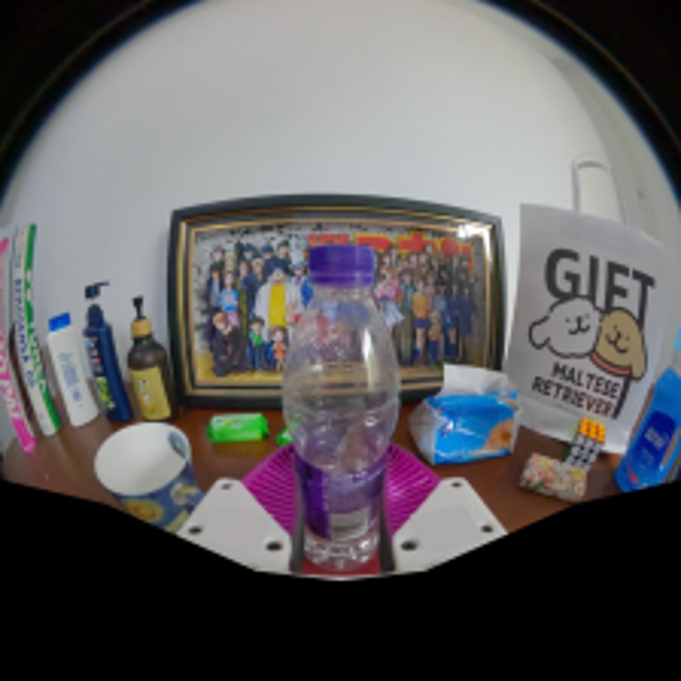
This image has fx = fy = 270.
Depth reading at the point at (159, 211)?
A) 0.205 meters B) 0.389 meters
B)
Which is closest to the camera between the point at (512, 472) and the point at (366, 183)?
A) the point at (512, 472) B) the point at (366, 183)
A)
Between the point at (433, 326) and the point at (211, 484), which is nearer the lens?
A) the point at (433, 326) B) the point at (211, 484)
B)
